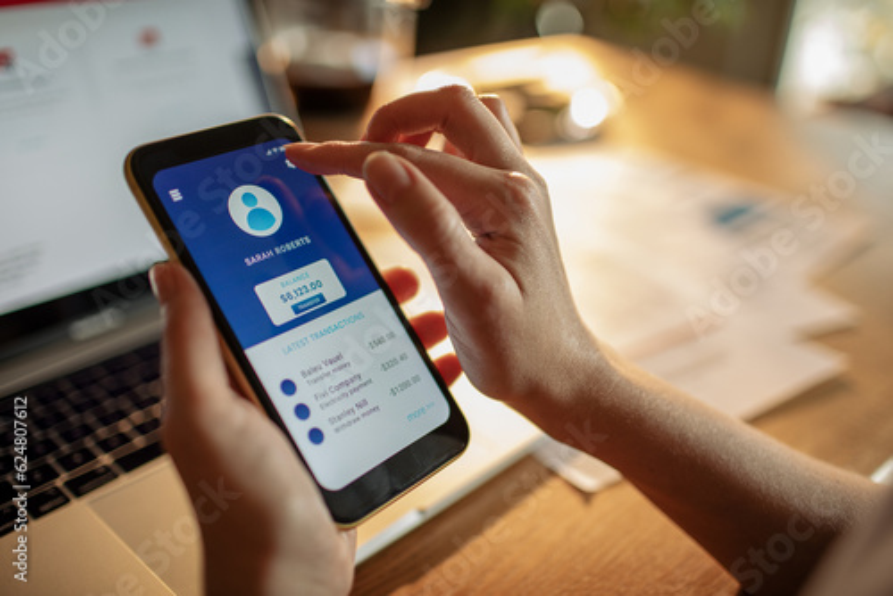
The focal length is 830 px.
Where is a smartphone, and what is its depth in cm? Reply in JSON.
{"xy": [300, 309], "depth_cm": 28.3}
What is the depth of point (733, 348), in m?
0.39
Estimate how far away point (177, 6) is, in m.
0.39
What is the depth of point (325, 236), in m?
0.30
